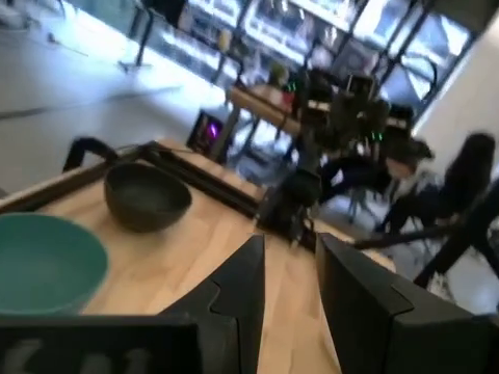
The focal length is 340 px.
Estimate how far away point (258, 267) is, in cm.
8.1
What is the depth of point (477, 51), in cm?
387.3
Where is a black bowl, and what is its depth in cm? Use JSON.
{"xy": [147, 196], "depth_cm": 63.3}
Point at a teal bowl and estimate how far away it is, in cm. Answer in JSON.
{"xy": [24, 261], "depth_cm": 39.8}
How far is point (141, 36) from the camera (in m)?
4.622
